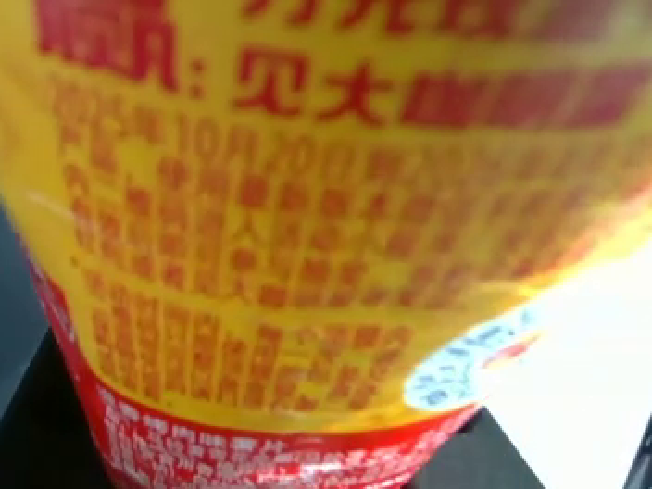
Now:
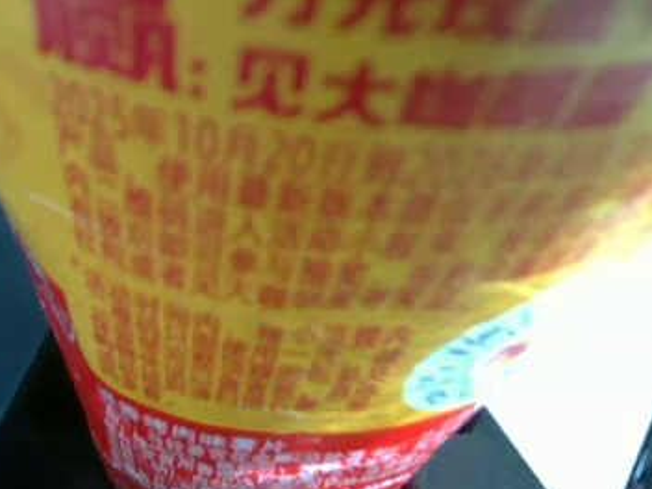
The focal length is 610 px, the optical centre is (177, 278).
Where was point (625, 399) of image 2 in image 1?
[632, 370]
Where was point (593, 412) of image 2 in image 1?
[600, 384]
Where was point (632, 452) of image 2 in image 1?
[641, 423]
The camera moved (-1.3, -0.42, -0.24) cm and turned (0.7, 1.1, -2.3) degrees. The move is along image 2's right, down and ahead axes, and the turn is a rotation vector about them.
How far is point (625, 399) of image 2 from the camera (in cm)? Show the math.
Match in image 1: (632, 370)
Lens distortion: small
Corrected for the turn = (632, 370) rotated by (-0.7, -1.1, 2.3) degrees = (611, 394)
Shift in x = 611 - 625 = -14 px
Pixels from centre = 611 - 177 = 434 px
Depth = (focal length * move right - pixels from centre * move ahead) / shift = (610 * (-1.3) - 434 * (-0.24)) / (-14) = (-793 - (-104.16)) / (-14) = -688.84 / (-14) = 49.2 cm
